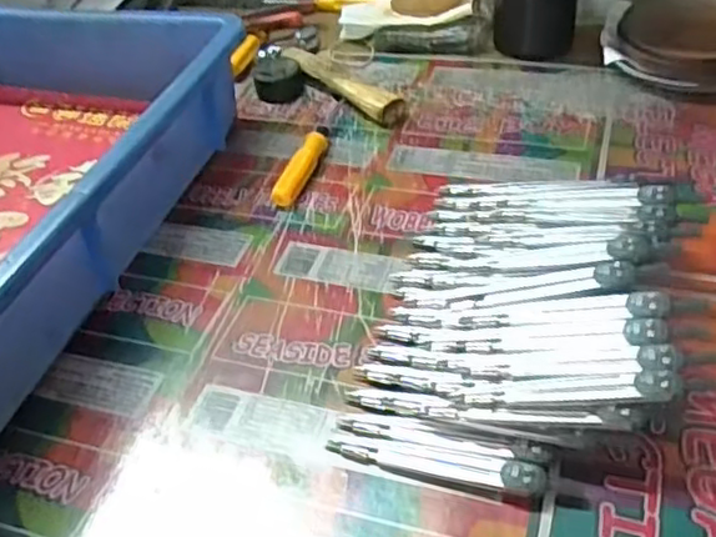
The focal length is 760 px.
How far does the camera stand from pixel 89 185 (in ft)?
1.263

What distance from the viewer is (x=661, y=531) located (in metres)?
0.305

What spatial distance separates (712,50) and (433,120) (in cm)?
21.4

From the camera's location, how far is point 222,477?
1.117 feet

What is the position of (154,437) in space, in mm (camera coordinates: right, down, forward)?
(-97, 81, 361)

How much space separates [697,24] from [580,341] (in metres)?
0.357

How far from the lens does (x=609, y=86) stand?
561mm

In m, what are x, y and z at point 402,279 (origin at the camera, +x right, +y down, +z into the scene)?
(0.025, 0.006, 0.423)

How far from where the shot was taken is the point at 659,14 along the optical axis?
1.948ft

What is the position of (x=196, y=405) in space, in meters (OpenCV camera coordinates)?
(-0.080, 0.068, 0.375)

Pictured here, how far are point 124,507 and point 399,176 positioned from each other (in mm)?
274

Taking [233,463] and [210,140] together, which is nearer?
[233,463]

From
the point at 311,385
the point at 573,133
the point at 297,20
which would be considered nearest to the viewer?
the point at 311,385

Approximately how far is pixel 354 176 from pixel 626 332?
0.748 ft

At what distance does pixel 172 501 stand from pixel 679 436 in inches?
8.91

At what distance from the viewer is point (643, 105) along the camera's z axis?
0.540 m

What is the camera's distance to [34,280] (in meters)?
0.355

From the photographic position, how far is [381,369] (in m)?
0.376

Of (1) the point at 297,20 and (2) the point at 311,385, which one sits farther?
(1) the point at 297,20

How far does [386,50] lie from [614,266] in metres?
0.341

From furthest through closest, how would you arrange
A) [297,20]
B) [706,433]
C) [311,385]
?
[297,20] → [311,385] → [706,433]

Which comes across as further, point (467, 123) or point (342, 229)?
point (467, 123)

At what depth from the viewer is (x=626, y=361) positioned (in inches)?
12.93
